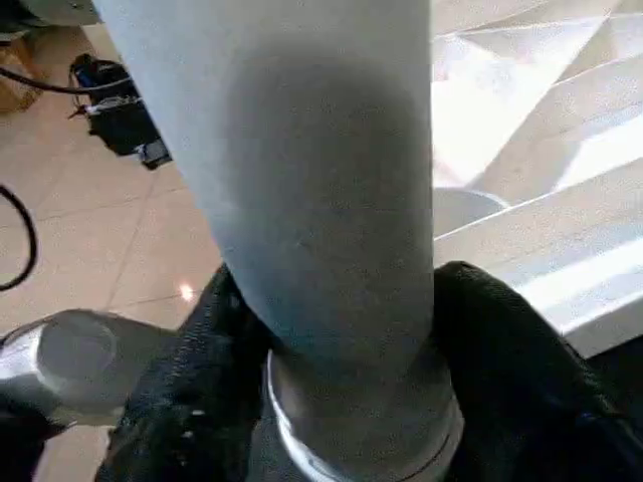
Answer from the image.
[request] Give me the range from the camera to the point at (x=352, y=422). A rough figure will do.
[reply] Around 9 cm.
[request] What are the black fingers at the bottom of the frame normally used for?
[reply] They're normally used for gripping and holding objects.
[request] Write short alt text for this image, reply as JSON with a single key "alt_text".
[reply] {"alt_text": "Close-up of a grey cylindrical part between two black gripper fingers, with a tiled floor behind"}
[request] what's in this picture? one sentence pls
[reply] A wrist-camera view shows a large grey cylindrical part running down the middle between dark gripper fingers, with a shiny tiled floor and a dark bag-like item on the left and bright white, angular surfaces on the right.
